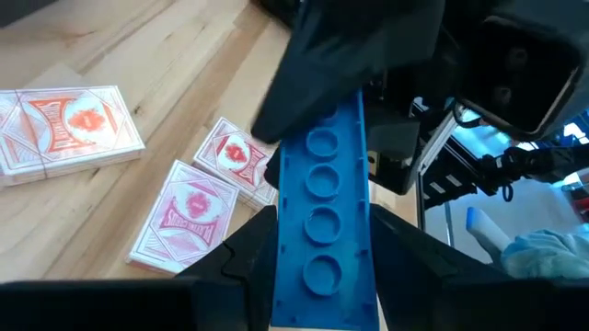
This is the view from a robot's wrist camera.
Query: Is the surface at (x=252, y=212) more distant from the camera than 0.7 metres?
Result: no
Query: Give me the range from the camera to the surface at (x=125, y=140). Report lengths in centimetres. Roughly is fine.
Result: 25 centimetres
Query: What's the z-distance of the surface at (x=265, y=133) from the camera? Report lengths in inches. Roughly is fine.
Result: 4 inches
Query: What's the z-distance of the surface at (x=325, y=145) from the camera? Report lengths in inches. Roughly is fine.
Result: 4 inches
